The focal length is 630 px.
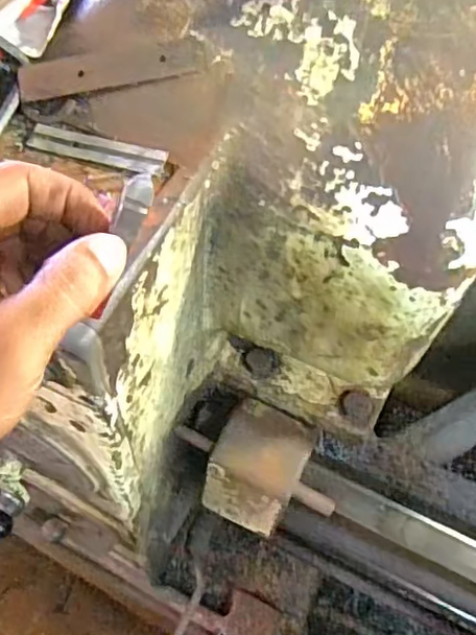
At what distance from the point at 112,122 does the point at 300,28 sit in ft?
0.410

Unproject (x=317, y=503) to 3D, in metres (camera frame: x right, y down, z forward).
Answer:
(0.071, 0.172, 0.591)

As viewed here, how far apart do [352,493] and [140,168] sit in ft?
1.313

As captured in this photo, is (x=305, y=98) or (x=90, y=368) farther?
(x=305, y=98)

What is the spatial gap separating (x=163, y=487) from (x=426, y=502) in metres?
0.264

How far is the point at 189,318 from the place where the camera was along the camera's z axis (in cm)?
49.3

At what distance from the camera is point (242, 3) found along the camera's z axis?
1.278 ft

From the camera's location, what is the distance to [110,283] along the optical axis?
216mm

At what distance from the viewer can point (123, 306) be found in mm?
347

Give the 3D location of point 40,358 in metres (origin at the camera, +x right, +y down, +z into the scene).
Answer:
(-0.065, 0.013, 0.199)

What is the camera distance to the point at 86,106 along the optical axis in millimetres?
395

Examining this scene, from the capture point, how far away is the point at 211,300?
50.9 centimetres

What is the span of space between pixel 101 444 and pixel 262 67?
10.49 inches

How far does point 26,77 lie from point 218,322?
248 mm

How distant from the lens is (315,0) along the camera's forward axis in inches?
15.09

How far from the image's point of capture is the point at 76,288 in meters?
0.201

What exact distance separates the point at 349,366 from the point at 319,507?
0.543 ft

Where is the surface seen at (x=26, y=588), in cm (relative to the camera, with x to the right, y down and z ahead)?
(-47.1, 60.2, 134.4)

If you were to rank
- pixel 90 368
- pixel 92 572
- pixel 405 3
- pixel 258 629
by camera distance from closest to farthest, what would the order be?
1. pixel 90 368
2. pixel 405 3
3. pixel 258 629
4. pixel 92 572

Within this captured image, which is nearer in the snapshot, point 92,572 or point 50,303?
point 50,303

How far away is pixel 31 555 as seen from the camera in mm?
1380

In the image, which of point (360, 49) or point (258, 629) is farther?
point (258, 629)

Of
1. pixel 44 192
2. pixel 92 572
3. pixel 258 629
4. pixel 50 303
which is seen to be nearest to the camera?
pixel 50 303
